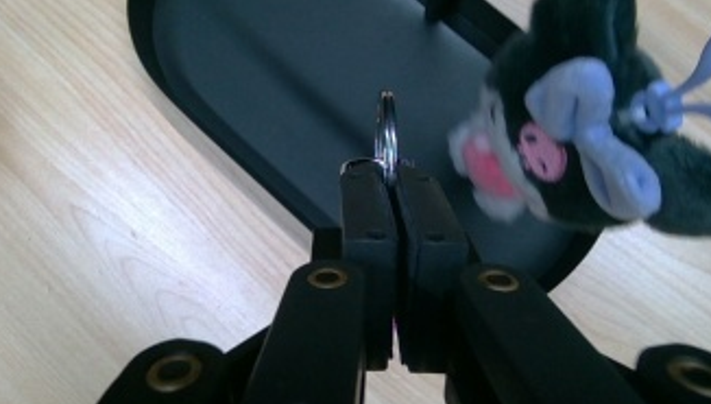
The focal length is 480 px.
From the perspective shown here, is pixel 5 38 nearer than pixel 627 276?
No

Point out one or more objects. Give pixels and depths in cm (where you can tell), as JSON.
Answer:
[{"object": "stiff metal key ring", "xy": [387, 132]}, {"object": "little plush keychain", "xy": [583, 149]}, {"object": "black oval tray", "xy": [243, 46], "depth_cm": 28.5}]

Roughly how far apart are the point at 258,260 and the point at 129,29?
0.151 meters

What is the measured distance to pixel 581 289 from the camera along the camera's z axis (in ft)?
0.887

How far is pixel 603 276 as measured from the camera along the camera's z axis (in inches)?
10.65

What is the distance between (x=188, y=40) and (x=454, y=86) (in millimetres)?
165

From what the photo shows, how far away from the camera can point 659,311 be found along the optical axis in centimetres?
26.8

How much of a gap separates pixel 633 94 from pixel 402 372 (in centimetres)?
19.2

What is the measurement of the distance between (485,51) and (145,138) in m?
0.211

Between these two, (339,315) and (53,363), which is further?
(53,363)

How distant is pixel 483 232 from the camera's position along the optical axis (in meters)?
0.271

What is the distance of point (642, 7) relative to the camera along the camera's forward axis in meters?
0.280

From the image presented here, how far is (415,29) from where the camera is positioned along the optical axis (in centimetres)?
28.1

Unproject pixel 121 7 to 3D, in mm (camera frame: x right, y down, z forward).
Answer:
(-148, -123, 292)

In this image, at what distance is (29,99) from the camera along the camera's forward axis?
0.291 m

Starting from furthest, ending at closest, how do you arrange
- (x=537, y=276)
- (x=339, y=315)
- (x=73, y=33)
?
(x=73, y=33), (x=537, y=276), (x=339, y=315)

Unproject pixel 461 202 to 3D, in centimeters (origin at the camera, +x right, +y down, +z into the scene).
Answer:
(6.0, 0.0, 27.3)

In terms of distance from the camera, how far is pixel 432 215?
0.085 m
